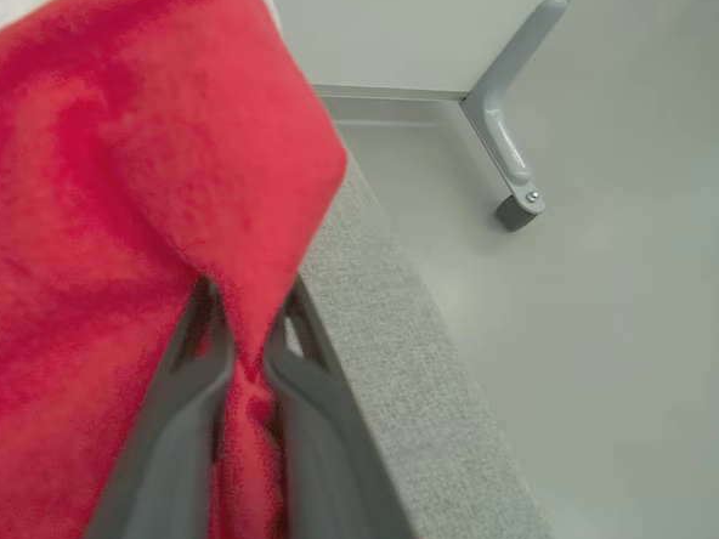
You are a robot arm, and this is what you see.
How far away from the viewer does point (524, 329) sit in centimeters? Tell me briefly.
Point (524, 329) sits 75 cm from the camera.
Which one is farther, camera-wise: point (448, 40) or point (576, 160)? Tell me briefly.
In this photo, of point (448, 40) and point (576, 160), the more distant one is point (576, 160).
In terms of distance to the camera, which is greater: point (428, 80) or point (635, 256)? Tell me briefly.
Out of point (428, 80) and point (635, 256), the one further from the camera is point (635, 256).
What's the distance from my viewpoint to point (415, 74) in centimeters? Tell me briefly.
Point (415, 74) appears at a camera distance of 74 cm.
